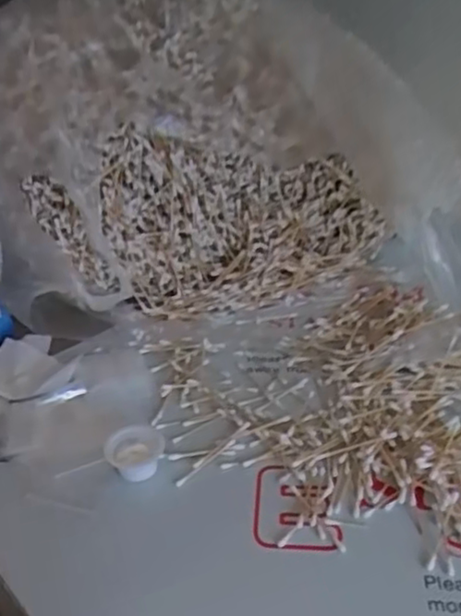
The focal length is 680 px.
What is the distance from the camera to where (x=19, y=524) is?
55.2cm

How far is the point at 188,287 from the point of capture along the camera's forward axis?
0.84 metres

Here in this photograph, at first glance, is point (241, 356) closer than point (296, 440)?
No

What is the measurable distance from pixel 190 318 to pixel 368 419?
25.7 centimetres

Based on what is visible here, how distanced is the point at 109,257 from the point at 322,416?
308mm

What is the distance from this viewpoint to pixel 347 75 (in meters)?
0.87

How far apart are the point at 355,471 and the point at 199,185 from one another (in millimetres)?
409

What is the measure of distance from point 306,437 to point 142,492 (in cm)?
15.7

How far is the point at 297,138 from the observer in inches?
35.16

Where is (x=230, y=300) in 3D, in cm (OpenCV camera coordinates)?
(-0.1, -0.8, 81.5)

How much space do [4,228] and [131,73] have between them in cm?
23.2

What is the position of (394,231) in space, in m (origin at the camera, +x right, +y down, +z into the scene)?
(0.199, -0.090, 0.865)

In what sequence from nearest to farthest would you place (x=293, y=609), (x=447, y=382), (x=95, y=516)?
(x=293, y=609) < (x=95, y=516) < (x=447, y=382)

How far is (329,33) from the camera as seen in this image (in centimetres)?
84.8

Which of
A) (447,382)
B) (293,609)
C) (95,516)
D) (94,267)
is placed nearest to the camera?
(293,609)

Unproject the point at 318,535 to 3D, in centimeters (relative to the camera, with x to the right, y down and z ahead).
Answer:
(7.0, 18.1, 53.2)

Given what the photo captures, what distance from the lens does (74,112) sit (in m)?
0.77

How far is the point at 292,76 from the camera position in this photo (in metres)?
0.87

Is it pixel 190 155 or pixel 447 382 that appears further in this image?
pixel 190 155

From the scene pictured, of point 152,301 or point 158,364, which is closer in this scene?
point 158,364

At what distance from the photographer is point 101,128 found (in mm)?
783

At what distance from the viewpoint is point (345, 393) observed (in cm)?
66.6

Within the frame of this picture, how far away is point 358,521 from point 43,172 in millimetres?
512
